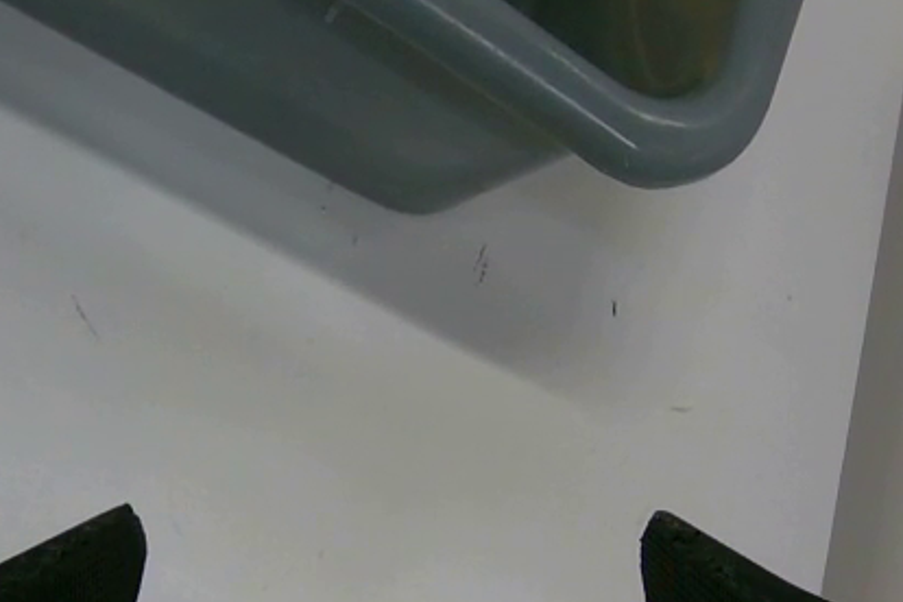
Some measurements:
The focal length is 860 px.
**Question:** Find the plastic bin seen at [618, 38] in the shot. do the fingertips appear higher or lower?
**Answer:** lower

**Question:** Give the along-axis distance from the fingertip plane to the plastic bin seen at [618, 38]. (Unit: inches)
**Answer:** 8.8 inches

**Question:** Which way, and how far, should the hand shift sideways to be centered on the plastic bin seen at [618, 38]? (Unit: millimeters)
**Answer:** right by 75 millimeters

